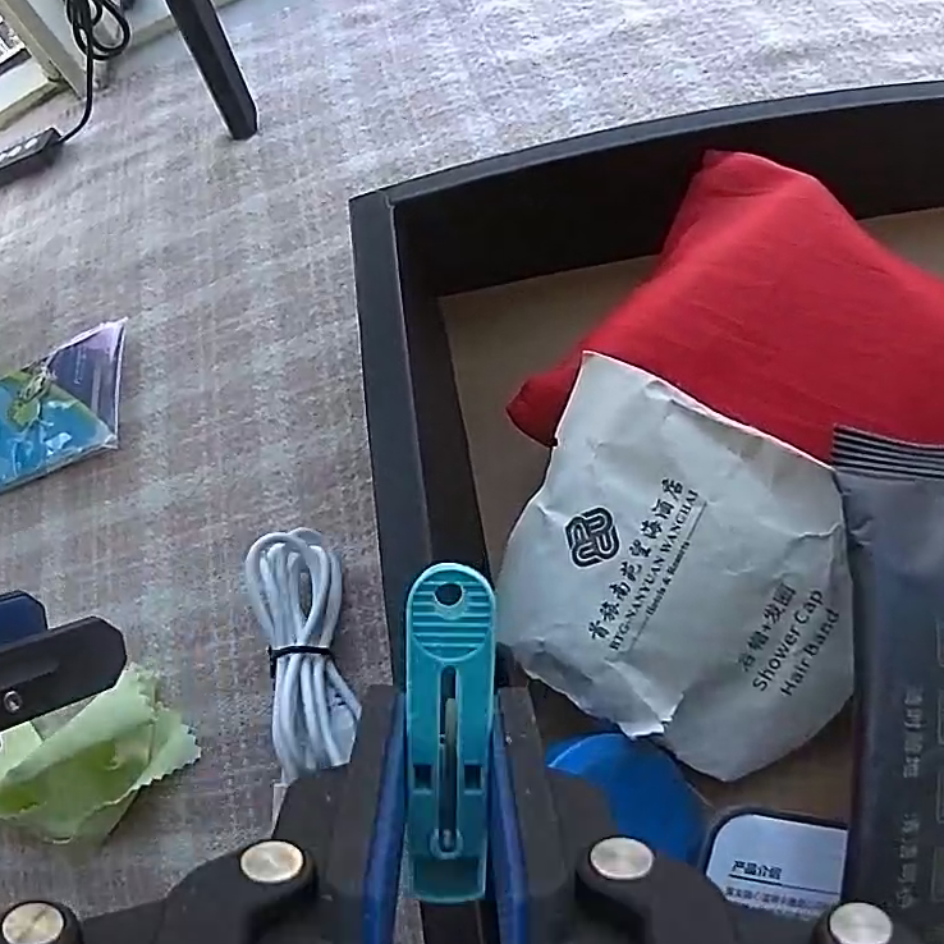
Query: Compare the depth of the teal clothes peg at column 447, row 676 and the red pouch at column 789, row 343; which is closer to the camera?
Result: The teal clothes peg is nearer.
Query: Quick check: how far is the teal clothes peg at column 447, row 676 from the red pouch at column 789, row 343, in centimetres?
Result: They're about 11.7 cm apart.
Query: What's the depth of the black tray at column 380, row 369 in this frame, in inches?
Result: It's roughly 7.5 in from the lens.
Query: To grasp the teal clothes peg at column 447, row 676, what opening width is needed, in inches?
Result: About 0.5 in.
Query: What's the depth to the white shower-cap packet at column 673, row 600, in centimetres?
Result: I'd say 16.4 cm.
